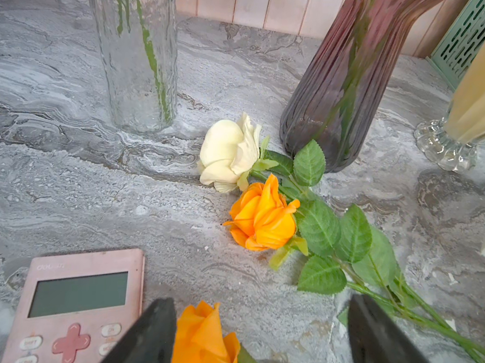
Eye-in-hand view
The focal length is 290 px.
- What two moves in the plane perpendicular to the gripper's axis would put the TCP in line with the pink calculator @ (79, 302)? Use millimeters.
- You'd move 127 mm to the left and 95 mm down.
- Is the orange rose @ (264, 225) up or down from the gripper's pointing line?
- For pointing at the orange rose @ (264, 225), the required vertical shift in the gripper frame is down.
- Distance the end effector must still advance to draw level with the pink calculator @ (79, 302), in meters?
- Estimated 0.070 m.
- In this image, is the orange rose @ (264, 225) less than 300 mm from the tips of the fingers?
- Yep.
